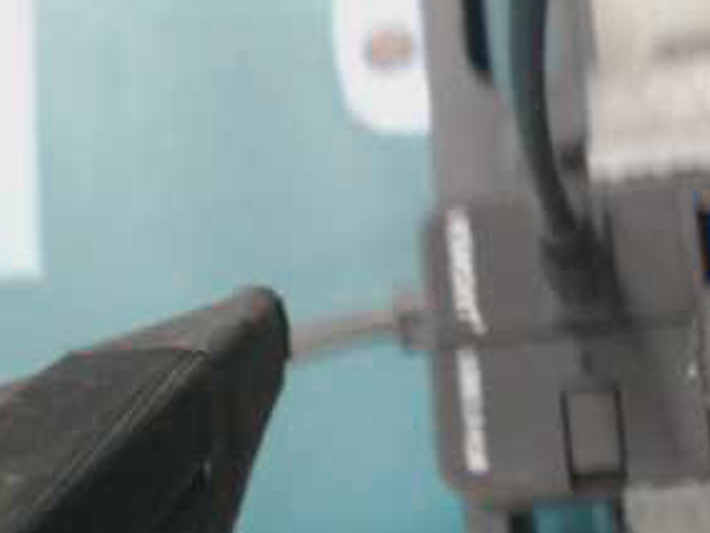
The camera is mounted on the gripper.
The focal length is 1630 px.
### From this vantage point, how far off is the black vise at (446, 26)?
approximately 11.8 in

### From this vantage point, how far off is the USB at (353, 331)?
approximately 9.8 in

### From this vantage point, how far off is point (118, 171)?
approximately 12.4 in

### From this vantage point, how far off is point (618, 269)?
approximately 9.2 in

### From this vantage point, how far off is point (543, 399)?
approximately 9.1 in

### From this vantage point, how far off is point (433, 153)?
approximately 11.6 in

